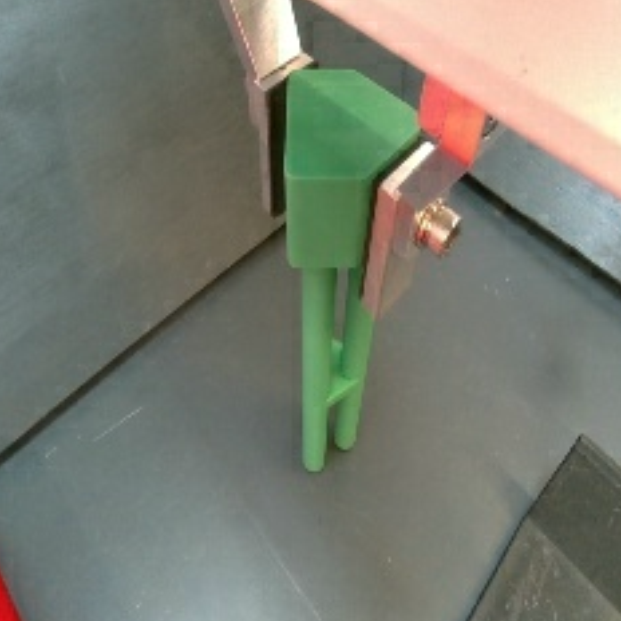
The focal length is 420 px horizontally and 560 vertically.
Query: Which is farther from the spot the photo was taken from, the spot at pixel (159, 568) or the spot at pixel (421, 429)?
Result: The spot at pixel (421, 429).
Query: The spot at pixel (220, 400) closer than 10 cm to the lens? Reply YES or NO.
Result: NO.
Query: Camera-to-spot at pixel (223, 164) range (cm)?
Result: 28.3 cm.
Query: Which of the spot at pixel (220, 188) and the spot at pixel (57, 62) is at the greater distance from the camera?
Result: The spot at pixel (220, 188).
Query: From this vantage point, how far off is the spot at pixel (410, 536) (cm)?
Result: 21.1 cm.
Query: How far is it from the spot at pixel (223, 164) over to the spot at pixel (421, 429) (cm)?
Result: 18.0 cm.
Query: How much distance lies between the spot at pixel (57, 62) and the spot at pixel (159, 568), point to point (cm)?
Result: 21.3 cm.
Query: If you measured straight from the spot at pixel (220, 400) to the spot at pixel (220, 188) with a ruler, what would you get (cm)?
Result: 10.8 cm.
